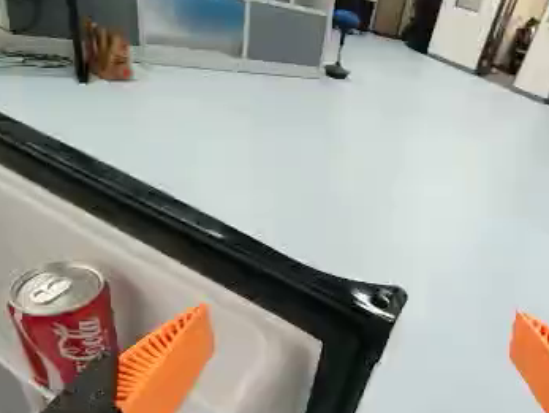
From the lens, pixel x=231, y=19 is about 3.66 m away.
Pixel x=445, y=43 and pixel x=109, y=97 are 6.91 m apart.
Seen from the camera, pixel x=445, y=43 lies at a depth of 7.36 m.
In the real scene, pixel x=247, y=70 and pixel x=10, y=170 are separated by 3.82 m, point to point.
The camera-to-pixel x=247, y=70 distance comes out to 3.94 m.
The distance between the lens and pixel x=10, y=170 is 0.34 m.
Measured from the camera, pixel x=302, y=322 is 0.22 m away.
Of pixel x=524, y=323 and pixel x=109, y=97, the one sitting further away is pixel x=109, y=97.
